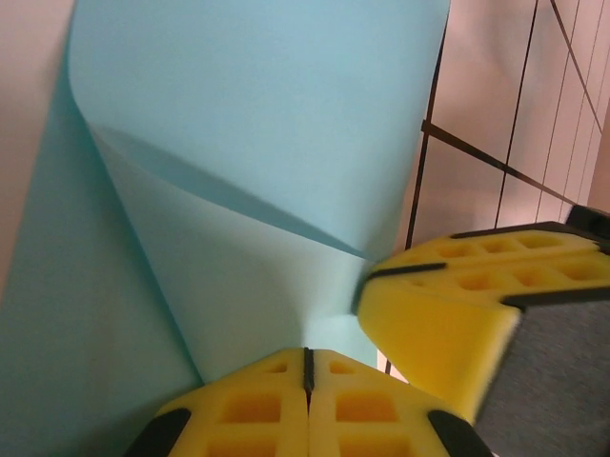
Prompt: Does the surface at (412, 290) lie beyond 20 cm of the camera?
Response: No

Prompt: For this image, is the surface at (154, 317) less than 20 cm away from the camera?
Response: Yes

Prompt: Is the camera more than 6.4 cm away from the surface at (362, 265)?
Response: Yes

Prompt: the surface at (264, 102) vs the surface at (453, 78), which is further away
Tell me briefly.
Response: Probably the surface at (453, 78).

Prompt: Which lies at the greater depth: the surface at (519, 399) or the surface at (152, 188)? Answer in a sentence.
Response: The surface at (519, 399) is farther.

